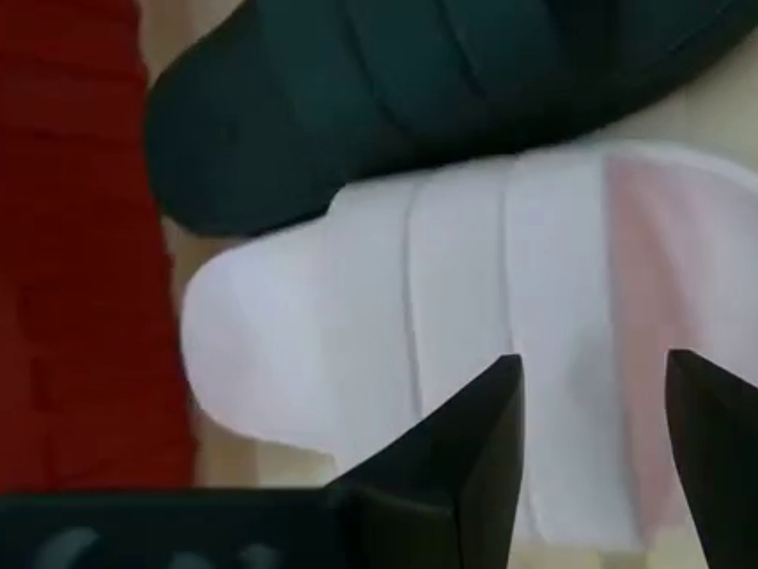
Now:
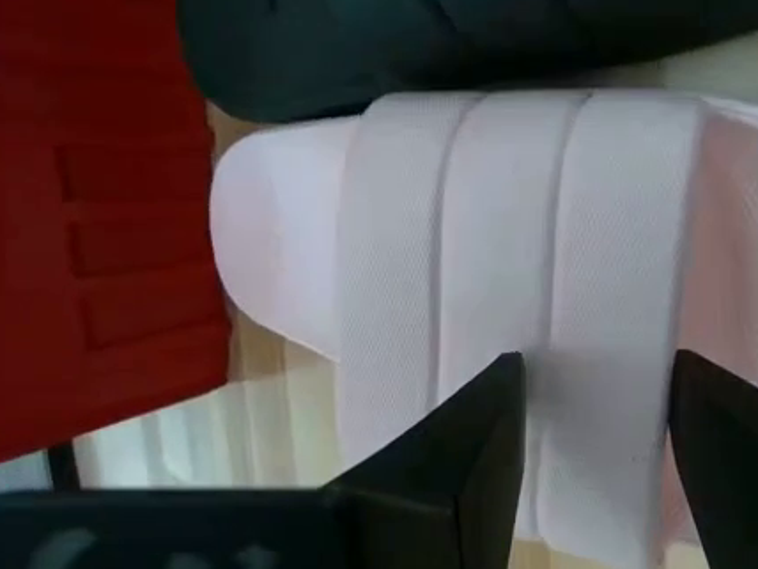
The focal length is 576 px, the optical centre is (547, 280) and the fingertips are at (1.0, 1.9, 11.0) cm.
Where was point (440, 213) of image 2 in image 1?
[407, 281]
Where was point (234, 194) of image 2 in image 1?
[204, 315]
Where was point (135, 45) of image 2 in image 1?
[98, 191]
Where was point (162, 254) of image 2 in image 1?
[125, 378]
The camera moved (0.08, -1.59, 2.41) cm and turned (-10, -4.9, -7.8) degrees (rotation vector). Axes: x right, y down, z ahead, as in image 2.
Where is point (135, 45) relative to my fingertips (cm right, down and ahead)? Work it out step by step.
Match in image 1: (98, 191)
Lens distortion: small
Without the rotation = (98, 191) rotated by (10, 4.9, 7.8) degrees = (175, 36)
Parallax in x = 175 − 135 = 40 px
Pixels from centre = 175 − 547 = -372 px
Depth = (focal length × move right − pixels from centre × move ahead) / parallax = (576 × 0.08 − (-372) × 2.41) / 40 = (46.08 − (-896.52)) / 40 = 942.6 / 40 = 23.6 cm
Right of the camera ≈ -17.2 cm
Down from the camera ≈ -9.8 cm
Offset = (right, down, depth) − fingertips = (-17.2, -9.8, 23.6) − (1.0, 1.9, 11.0) = (-18.2, -11.7, 12.6) cm
Between the fingers? no
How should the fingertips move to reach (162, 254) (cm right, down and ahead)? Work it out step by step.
Match in image 1: (125, 378)
Lens distortion: small
Without the rotation = (125, 378) rotated by (10, 4.9, 7.8) degrees = (196, 223)
Parallax in x = 196 − 162 = 34 px
Pixels from centre = 196 − 547 = -351 px
Depth = (focal length × move right − pixels from centre × move ahead) / parallax = (576 × 0.08 − (-351) × 2.41) / 34 = (46.08 − (-845.91)) / 34 = 891.99 / 34 = 26.2 cm
Right of the camera ≈ -17.8 cm
Down from the camera ≈ -1.2 cm
Offset = (right, down, depth) − fingertips = (-17.8, -1.2, 26.2) − (1.0, 1.9, 11.0) = (-18.8, -3.1, 15.2) cm
Between the fingers? no
